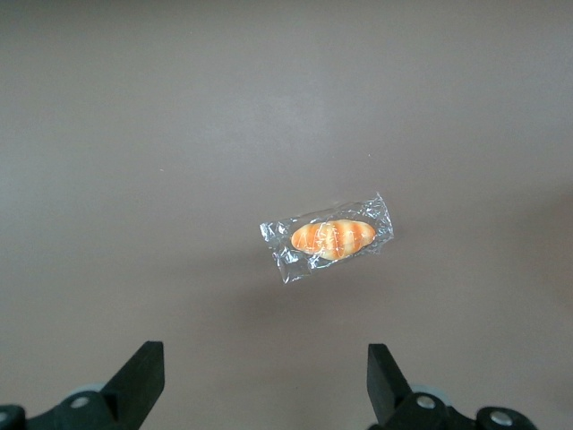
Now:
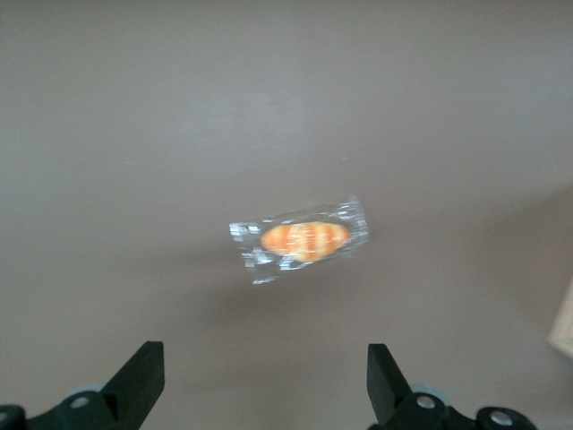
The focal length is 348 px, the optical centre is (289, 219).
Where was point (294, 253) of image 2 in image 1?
[322, 251]
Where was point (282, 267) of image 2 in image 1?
[311, 265]
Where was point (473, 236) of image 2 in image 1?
[503, 230]
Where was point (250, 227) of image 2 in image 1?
[279, 227]
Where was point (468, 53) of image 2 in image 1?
[490, 45]
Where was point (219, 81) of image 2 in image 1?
[244, 87]
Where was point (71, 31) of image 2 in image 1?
[107, 50]
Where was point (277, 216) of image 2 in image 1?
[305, 215]
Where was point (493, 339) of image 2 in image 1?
[531, 335]
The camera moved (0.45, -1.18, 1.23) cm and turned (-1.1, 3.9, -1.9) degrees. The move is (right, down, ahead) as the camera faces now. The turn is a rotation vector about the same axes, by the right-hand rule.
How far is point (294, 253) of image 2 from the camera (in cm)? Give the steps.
In image 1: (322, 251)
Lens distortion: small
With the camera's turn undone = (322, 251) rotated by (1.1, -3.9, 1.9) degrees = (297, 245)
Disparity in y = 245 - 253 = -8 px, too small to triangulate
Depth by eye ≈ 55.0 cm
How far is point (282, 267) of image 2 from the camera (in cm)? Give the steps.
In image 1: (311, 265)
Lens distortion: small
With the camera's turn undone = (311, 265) rotated by (1.1, -3.9, 1.9) degrees = (286, 258)
Disparity in y = 258 - 267 = -9 px, too small to triangulate
Depth by eye ≈ 55.1 cm
